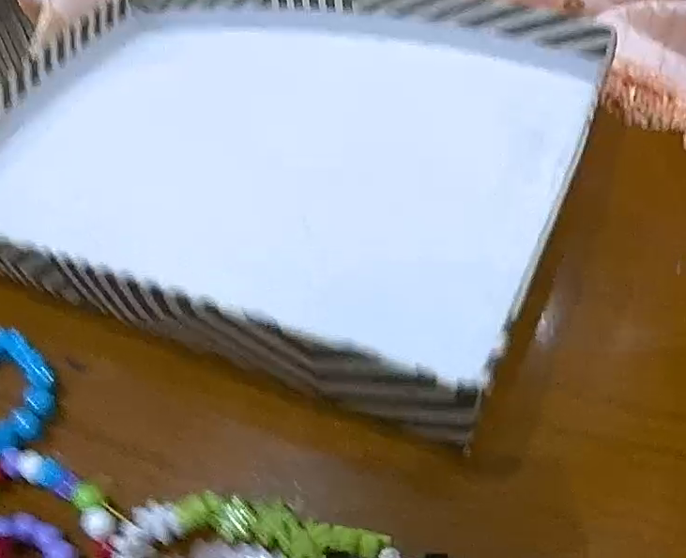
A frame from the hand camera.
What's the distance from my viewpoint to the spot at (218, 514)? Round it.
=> 14 cm
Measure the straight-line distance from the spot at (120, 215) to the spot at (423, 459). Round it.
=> 17 cm
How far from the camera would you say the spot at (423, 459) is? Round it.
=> 15 cm
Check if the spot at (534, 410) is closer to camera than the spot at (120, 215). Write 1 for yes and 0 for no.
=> 1
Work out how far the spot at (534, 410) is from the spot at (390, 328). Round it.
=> 5 cm
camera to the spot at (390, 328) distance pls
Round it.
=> 18 cm
